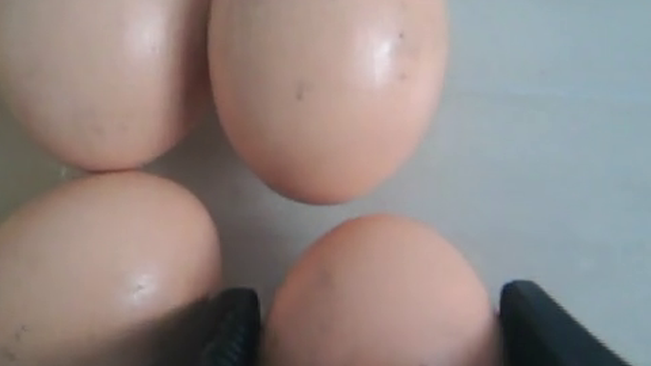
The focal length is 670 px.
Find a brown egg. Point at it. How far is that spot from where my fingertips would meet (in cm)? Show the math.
Where the fingertips would meet: at (378, 338), depth ≈ 12.0 cm
Brown egg: at (327, 27), depth ≈ 10.3 cm
Forward = object depth - fingertip depth = 10.3 - 12.0 = -1.7 cm
Right of the fingertips ≈ -0.8 cm
Down from the fingertips ≈ -5.3 cm
Distance = √(forward² + right² + down²) = √((-1.7)² + (-0.8)² + (-5.3)²) = 5.6 cm
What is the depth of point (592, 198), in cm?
13.6
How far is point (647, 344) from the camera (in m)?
0.132
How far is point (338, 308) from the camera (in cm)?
9.8
